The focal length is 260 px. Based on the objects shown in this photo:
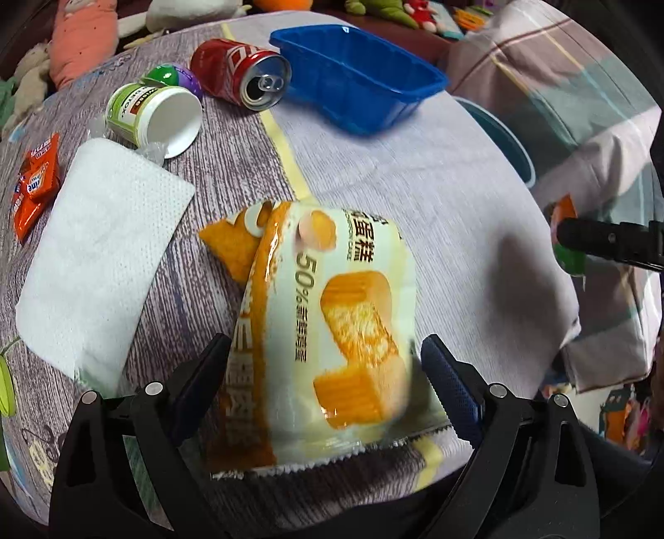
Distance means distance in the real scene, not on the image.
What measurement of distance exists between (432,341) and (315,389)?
53 mm

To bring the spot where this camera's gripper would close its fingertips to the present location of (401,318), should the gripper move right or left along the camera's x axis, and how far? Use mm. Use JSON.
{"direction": "right", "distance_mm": 32}

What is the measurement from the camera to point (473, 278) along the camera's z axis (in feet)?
0.501

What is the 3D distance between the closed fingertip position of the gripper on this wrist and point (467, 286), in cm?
10.0

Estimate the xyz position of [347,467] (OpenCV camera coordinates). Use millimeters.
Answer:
(10, 89, 88)

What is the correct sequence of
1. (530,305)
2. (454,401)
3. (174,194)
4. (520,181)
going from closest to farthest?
1. (454,401)
2. (174,194)
3. (530,305)
4. (520,181)

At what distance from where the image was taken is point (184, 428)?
61 mm

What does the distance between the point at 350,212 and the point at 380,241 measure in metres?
0.017

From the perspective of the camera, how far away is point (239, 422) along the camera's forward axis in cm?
7.5

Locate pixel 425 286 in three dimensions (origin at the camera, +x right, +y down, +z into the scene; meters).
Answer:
(0.060, 0.010, 0.145)

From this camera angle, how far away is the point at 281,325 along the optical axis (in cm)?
8.3

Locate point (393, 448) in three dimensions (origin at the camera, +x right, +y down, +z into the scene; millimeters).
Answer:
(32, 84, 95)

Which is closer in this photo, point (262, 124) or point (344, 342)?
point (344, 342)

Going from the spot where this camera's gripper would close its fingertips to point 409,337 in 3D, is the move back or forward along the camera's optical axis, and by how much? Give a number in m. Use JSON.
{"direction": "back", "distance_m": 0.028}

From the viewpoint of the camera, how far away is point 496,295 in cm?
15.2

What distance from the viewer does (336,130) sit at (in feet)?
0.601

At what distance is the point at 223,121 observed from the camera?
6.95 inches

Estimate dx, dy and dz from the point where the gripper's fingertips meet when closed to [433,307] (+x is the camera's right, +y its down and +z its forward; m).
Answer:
(0.064, -0.012, 0.010)

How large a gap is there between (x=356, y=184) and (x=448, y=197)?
0.075m

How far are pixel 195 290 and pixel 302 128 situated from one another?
0.144m

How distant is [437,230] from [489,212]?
7.0 centimetres

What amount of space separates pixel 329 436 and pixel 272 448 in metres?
0.021

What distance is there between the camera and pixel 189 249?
0.128 m

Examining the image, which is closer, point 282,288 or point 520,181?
point 282,288

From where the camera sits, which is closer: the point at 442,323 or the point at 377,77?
the point at 442,323

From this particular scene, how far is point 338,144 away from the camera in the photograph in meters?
0.177

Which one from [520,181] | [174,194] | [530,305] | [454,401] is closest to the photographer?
[454,401]
